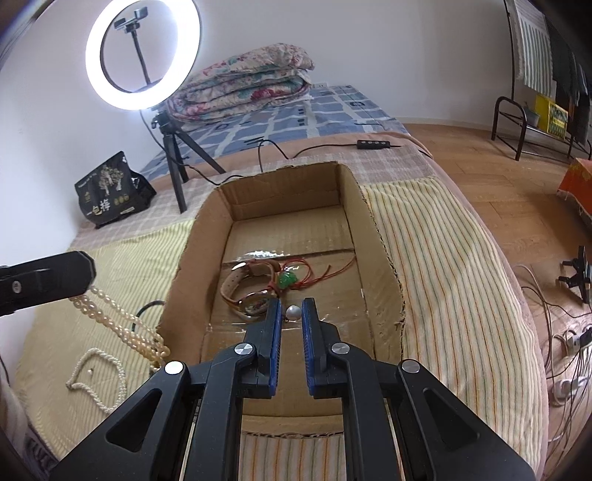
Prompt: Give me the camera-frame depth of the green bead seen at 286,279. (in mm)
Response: 220mm.

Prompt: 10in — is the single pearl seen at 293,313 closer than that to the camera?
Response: Yep.

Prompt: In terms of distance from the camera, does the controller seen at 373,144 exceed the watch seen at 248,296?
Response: Yep.

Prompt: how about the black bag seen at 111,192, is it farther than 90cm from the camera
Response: Nope.

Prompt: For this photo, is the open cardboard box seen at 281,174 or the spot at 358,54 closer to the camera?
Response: The open cardboard box seen at 281,174.

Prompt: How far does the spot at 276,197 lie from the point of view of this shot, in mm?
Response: 290mm.

